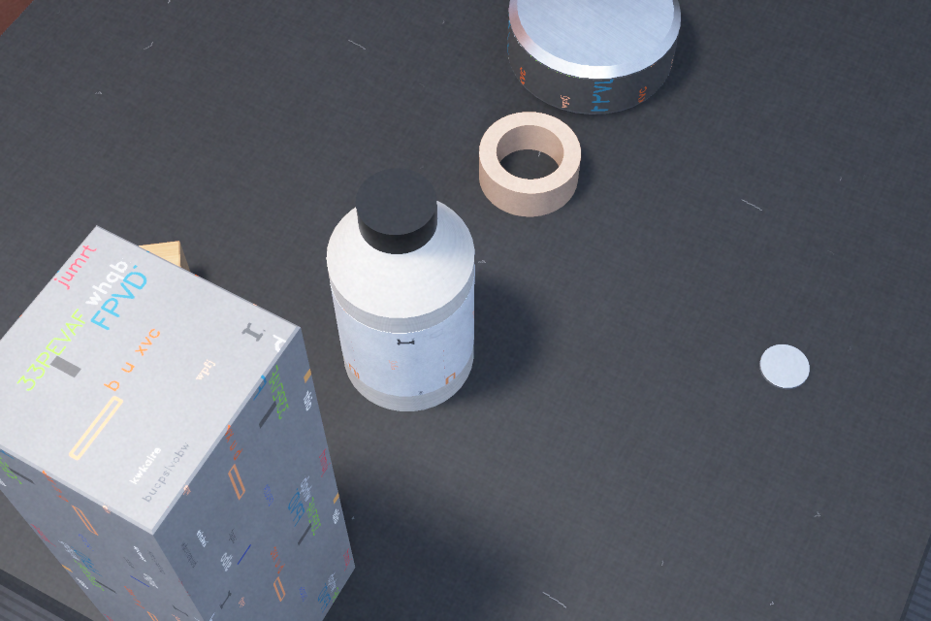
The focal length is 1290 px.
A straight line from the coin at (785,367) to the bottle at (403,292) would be seven inches long.
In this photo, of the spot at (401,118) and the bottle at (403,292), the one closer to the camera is the bottle at (403,292).
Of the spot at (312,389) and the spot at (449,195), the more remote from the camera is the spot at (449,195).
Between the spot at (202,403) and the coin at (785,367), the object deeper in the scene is the coin at (785,367).
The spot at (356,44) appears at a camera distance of twenty-six inches.
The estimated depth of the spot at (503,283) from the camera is twenty-three inches.
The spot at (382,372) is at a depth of twenty-one inches.
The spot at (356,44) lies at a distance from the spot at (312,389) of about thirteen inches.
